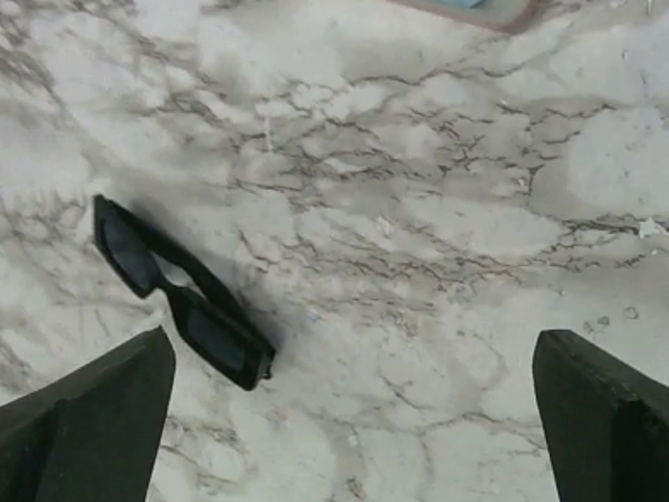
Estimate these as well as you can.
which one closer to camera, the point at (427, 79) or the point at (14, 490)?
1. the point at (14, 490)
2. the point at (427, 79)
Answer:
1
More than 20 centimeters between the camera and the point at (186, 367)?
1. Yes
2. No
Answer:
1
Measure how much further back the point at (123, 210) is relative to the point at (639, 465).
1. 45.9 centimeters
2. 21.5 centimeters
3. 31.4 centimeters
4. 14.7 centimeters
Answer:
3
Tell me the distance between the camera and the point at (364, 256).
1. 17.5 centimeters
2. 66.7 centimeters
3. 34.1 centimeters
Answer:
3
